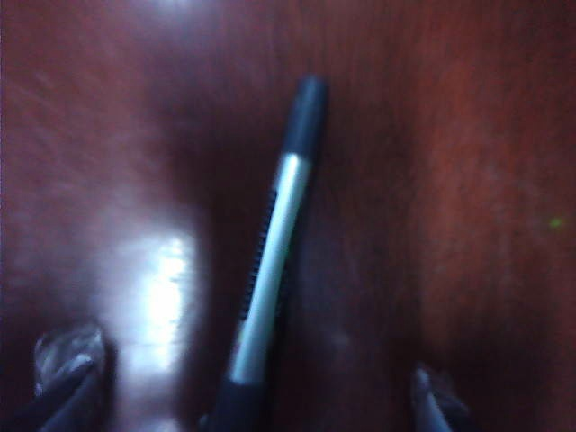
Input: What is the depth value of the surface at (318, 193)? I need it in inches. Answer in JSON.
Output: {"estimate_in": 4}
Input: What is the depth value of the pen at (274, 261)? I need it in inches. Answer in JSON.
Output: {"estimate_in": 4}
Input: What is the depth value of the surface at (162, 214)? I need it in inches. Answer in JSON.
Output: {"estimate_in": 4}
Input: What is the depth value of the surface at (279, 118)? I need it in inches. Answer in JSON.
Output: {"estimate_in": 4}
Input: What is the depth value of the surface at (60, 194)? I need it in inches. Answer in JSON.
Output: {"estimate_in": 4}
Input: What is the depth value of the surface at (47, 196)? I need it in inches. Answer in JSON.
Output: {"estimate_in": 4}
